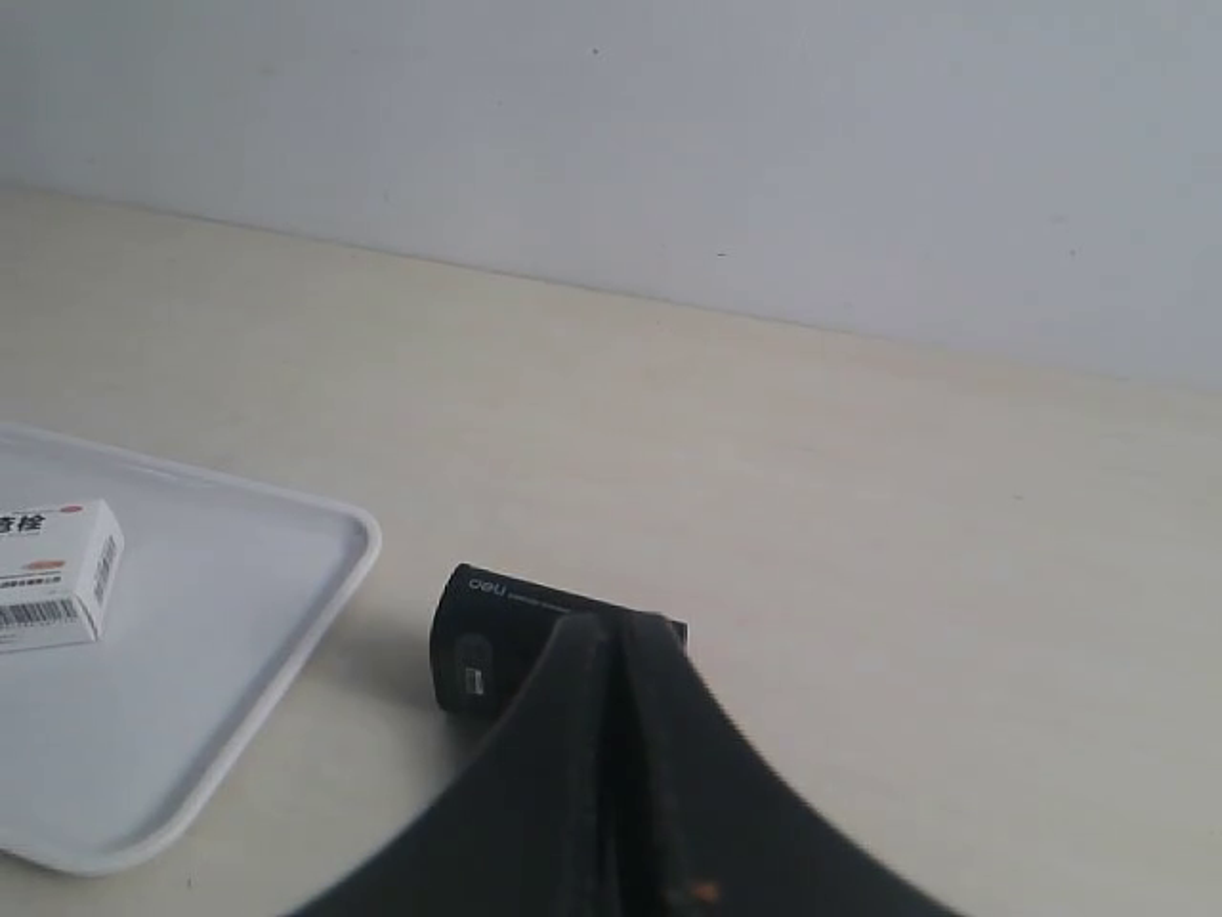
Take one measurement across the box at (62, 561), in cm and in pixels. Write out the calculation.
Real span ~ 6.3 cm
Edge pixels: (62, 505), (62, 644)
Apparent span = 644 - 505 = 139 px
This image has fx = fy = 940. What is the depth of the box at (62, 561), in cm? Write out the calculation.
Depth = focal length * real span / apparent span = 940 * 6.3 / 139 = 42.6 cm
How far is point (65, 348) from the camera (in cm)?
58.8
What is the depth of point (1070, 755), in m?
0.384
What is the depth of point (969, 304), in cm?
59.8
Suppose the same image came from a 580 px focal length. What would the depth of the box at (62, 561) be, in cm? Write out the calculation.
Depth = focal length * real span / apparent span = 580 * 6.3 / 139 = 26.3 cm
